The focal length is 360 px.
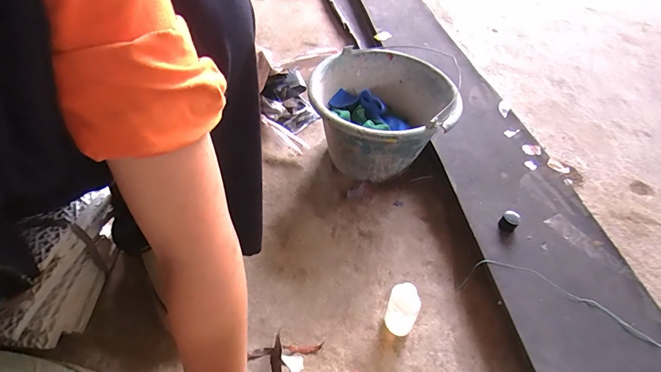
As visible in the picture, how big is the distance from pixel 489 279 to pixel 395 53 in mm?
431

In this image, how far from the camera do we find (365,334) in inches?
19.03

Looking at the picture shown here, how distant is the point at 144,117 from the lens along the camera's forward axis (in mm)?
188

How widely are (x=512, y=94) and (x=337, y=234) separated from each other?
1.979 ft

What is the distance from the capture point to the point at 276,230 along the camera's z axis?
1.930ft

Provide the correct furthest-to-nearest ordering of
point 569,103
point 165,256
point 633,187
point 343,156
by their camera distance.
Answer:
point 569,103
point 633,187
point 343,156
point 165,256

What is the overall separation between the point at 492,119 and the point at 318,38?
538mm

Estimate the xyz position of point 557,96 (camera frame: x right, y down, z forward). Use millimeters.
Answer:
(571, -223, 909)

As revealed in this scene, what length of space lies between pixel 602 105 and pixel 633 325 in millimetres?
625

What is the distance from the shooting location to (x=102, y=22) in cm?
16.8

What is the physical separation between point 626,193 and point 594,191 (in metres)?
0.060

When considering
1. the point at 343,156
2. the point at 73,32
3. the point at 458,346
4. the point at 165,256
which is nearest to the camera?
the point at 73,32

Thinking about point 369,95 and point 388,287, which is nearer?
point 388,287

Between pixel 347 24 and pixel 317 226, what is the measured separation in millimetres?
673

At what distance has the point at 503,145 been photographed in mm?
665

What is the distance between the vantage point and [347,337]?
1.575 feet

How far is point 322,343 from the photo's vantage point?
47.0 centimetres

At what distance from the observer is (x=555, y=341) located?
1.448ft

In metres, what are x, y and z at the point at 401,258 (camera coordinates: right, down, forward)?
(0.111, 0.113, 0.559)

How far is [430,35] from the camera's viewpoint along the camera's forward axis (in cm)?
91.5

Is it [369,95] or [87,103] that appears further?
[369,95]

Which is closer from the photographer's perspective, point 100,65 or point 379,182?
point 100,65

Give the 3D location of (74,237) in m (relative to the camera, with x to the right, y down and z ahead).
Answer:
(-0.315, 0.064, 0.445)
